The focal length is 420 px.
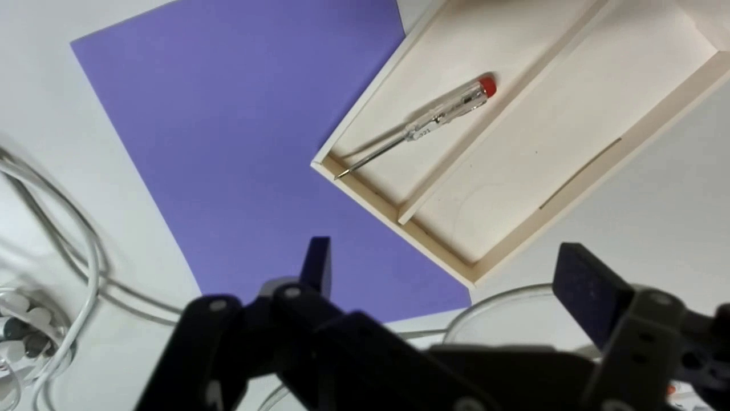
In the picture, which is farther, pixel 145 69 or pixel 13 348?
pixel 13 348

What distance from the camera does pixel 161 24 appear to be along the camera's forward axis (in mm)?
324

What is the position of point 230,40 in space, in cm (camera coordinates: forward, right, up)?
(32.5, -10.7, 13.0)

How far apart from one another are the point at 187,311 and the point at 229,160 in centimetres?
28.1

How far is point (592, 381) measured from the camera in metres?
0.076

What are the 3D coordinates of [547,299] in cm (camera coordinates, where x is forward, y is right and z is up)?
(40.3, 17.3, -8.9)

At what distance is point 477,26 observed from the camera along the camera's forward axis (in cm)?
30.6

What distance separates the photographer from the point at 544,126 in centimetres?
33.1

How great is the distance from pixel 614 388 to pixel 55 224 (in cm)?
48.5

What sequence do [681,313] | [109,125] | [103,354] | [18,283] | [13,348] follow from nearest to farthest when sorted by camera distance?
[681,313] < [109,125] < [13,348] < [18,283] < [103,354]

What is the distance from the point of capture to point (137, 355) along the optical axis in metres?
0.475

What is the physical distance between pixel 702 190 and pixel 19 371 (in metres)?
0.668

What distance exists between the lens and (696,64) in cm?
30.4

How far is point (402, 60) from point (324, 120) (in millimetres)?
79

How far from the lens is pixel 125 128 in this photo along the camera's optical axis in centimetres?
36.3

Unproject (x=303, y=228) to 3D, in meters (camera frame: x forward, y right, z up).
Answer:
(0.389, -0.060, -0.019)

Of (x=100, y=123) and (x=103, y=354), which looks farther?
(x=103, y=354)

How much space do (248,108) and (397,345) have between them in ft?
0.986

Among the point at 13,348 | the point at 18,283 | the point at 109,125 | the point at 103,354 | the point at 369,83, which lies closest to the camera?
the point at 369,83

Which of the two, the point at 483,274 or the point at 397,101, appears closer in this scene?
the point at 397,101

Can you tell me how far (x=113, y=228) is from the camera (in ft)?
1.335

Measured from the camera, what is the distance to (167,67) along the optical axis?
1.107ft

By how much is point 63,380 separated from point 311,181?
412mm
